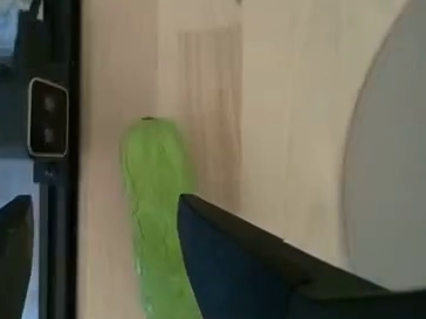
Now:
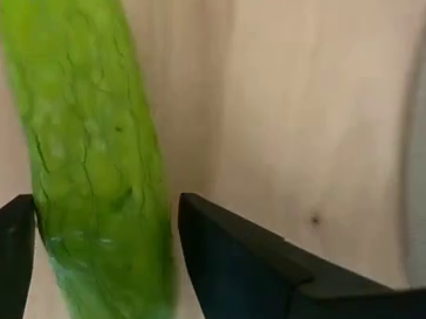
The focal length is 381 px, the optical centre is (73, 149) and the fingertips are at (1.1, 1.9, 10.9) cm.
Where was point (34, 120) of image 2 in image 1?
[138, 213]
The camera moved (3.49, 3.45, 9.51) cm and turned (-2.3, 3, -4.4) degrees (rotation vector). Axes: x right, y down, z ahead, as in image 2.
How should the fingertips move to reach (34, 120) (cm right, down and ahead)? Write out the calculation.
Same point in image 1: (138, 213)
Lens distortion: small
With the camera's turn undone = (138, 213) rotated by (2.3, -3, 4.4) degrees = (113, 201)
Parallax in y = 201 − 120 = 81 px
Pixels from centre = 201 − 149 = 52 px
Depth = (focal length × move down − pixels from centre × move ahead) ÷ parallax = (381 × 3.45 − 52 × 9.51) ÷ 81 = (1314.45 − 494.52) ÷ 81 = 819.93 ÷ 81 = 10.1 cm
Right of the camera = (x − centre x) × depth ÷ focal length = (34 − 73) × 10.1 ÷ 381 = -1.0 cm
Down from the camera = (y − centre y) × depth ÷ focal length = (120 − 149) × 10.1 ÷ 381 = -0.8 cm
From the fingertips = (right, down, depth) − fingertips = (-1.0, -0.8, 10.1) − (1.1, 1.9, 10.9) = (-2.1, -2.7, -0.8) cm
Is that point where the fingertips would close? no
